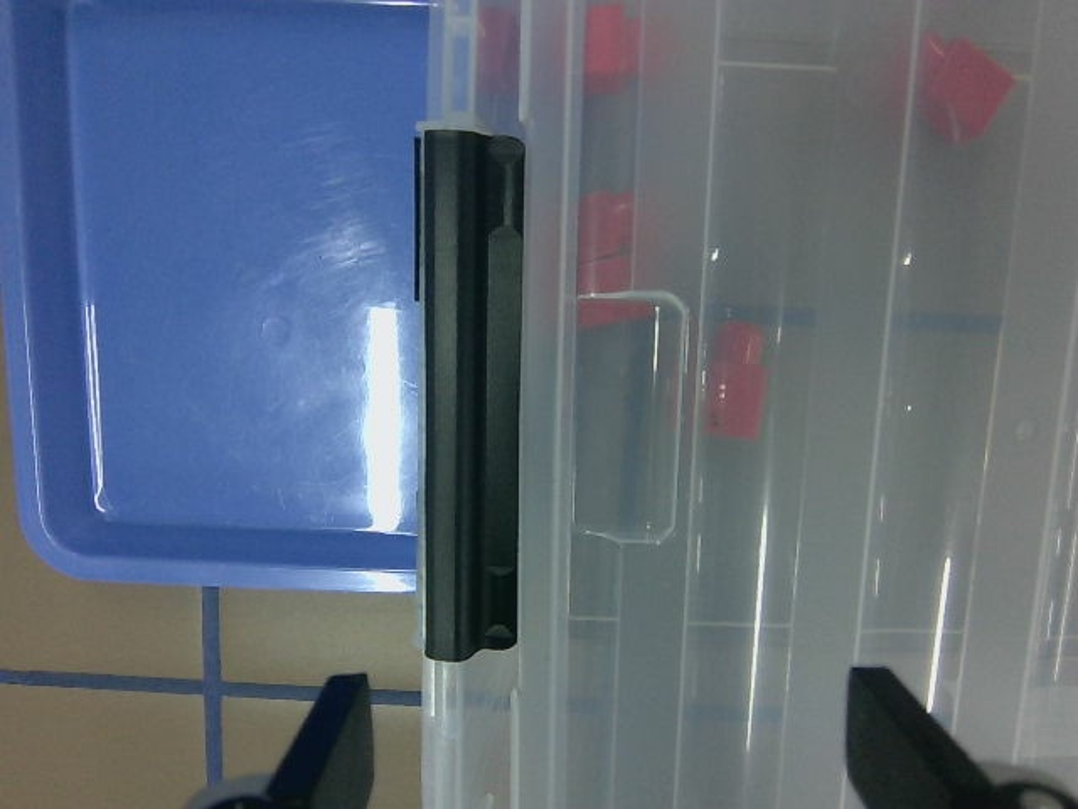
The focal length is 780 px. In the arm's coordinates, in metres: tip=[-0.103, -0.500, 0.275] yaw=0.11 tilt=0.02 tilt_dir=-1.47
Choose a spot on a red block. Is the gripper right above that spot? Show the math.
Red block: at (967, 85)
Spot straight below the gripper: (570, 447)
Offset right in the image ≈ 0.198 m
Offset up in the image ≈ 0.180 m
Image right, in the arm's axes = (cos(yaw), sin(yaw)) = (cos(0.11), sin(0.11)) = (0.994, 0.110)
Image up, in the arm's axes = (-sin(yaw), cos(yaw)) = (-0.110, 0.994)
Move = offset right × image right + offset up × image up = 0.198 × (0.994, 0.110) + 0.180 × (-0.110, 0.994) = (0.177, 0.201) m
New position = tip + move = (-0.103, -0.500) + (0.177, 0.201) = (0.074, -0.299) m
Distance to move = √(0.177² + 0.201²) = 0.268 m
Lined up (within 0.02 m)? 0.268 ≥ 0.02, so no
